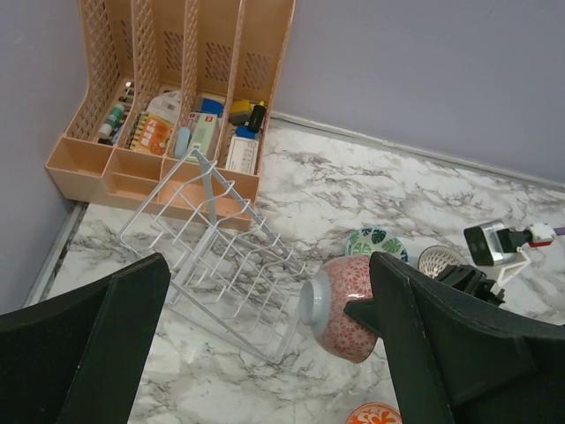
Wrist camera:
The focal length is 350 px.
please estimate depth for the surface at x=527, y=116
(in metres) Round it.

0.74 metres

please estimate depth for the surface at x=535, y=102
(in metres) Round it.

0.71 metres

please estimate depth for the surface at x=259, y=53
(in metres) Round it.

0.67 metres

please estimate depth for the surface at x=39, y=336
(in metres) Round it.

0.07 metres

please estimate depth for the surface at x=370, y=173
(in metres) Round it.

0.77 metres

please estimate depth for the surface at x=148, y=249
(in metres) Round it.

0.57 metres

